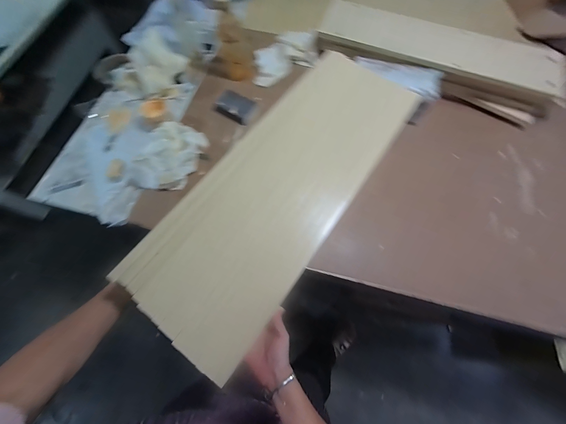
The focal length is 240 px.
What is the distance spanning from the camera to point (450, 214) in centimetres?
64.8

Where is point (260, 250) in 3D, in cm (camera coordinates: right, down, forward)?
(-3.6, 6.2, 39.0)

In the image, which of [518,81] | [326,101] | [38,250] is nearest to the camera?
[326,101]

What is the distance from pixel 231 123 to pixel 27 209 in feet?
5.011

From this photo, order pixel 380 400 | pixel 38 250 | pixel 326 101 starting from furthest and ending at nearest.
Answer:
1. pixel 38 250
2. pixel 380 400
3. pixel 326 101

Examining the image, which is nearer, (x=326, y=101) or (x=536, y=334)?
(x=326, y=101)

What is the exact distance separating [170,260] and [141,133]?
0.498m

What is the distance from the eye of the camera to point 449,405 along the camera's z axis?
1.164 meters

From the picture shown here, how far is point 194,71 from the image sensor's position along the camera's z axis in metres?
0.773

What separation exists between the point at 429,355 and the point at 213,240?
1.409m

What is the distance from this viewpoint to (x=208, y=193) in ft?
1.375

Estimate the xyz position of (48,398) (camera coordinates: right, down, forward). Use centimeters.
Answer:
(-31.9, 25.5, 33.1)

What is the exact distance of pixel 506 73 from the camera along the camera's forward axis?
2.061 feet

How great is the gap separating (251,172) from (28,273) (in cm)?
192.8

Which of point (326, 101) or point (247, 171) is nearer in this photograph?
point (247, 171)

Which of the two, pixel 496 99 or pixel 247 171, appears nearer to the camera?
pixel 247 171

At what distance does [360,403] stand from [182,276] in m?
1.295

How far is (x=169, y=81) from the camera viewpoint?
2.393 feet

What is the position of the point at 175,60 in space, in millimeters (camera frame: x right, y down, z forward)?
(-320, -449, 720)

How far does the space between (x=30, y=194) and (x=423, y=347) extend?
1708mm

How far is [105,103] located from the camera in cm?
74.6

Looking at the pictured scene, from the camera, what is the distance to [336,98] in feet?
1.729

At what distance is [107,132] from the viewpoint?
0.711m
